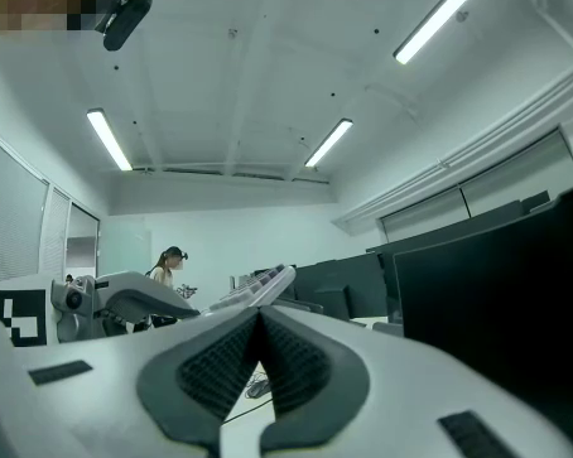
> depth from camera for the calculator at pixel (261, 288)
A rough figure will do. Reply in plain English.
The z-distance from the camera to the calculator at pixel (261, 288) is 0.21m.
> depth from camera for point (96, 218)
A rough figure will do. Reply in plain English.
The z-distance from the camera to point (96, 218) is 2.31m.
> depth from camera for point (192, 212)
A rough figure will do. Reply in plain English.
The z-distance from the camera to point (192, 212) is 3.38m.
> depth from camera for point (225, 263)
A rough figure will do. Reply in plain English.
The z-distance from the camera to point (225, 263) is 3.36m.
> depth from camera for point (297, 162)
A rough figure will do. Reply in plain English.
The z-distance from the camera to point (297, 162) is 4.04m.
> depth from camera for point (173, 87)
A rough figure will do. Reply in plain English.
The z-distance from the camera to point (173, 87) is 1.85m.
